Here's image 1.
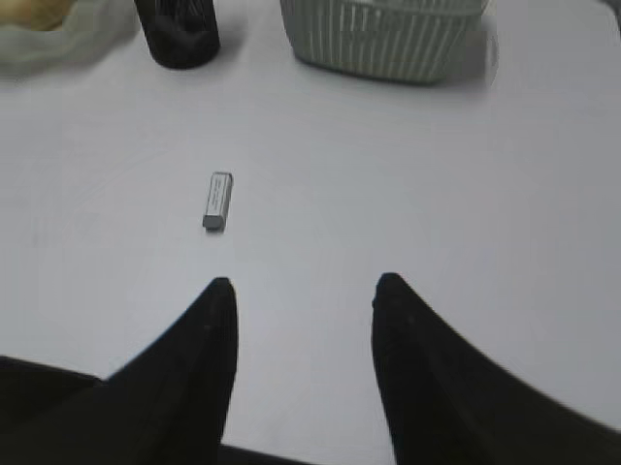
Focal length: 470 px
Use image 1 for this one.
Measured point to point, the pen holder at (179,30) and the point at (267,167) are 6.6 inches apart.
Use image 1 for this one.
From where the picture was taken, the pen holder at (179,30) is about 18.4 inches away.
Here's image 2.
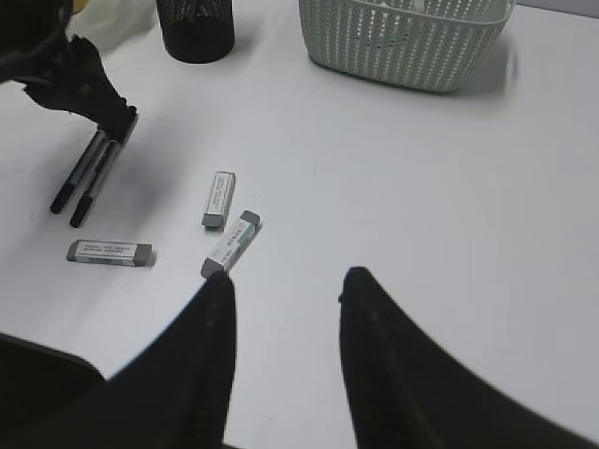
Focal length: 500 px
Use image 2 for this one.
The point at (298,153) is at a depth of 17.5 inches.
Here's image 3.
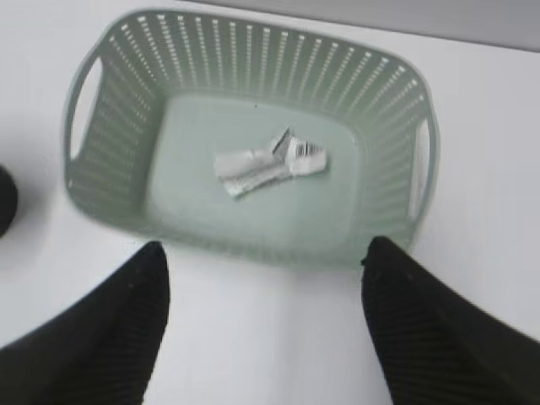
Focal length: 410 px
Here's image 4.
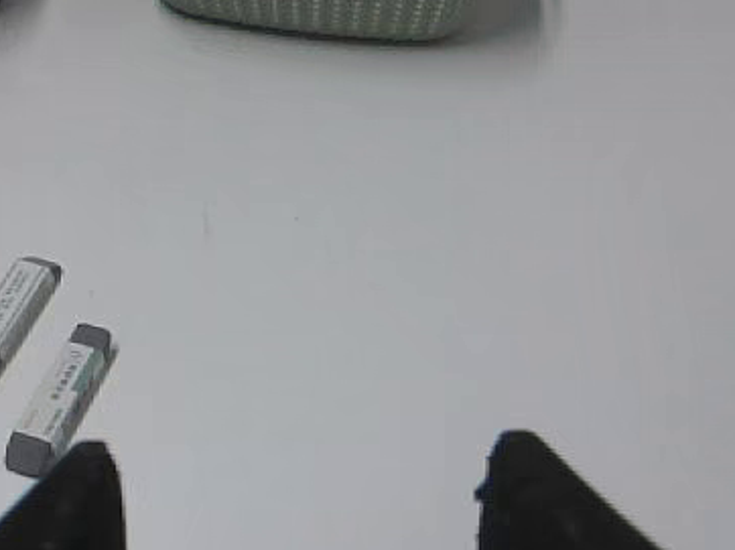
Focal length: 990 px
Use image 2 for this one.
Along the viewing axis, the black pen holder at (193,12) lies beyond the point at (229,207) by 2.7 inches.
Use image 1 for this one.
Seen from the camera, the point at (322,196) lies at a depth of 16.2 inches.
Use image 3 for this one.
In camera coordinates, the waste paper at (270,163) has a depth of 12.3 inches.
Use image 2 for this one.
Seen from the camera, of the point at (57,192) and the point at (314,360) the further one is the point at (57,192).
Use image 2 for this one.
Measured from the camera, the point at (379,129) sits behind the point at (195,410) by 15.4 inches.
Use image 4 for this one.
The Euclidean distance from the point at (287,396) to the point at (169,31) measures 8.9 inches.
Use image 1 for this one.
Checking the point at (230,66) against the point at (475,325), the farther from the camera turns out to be the point at (230,66).
